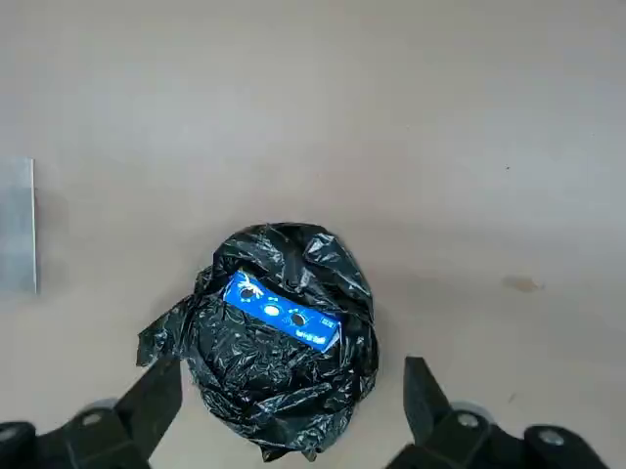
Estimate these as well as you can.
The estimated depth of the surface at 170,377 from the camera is 135 mm.
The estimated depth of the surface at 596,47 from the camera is 562 mm.
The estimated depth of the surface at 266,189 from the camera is 602 mm.
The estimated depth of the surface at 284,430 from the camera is 615 mm.
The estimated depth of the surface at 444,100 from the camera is 577 mm.
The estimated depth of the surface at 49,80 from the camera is 579 mm.
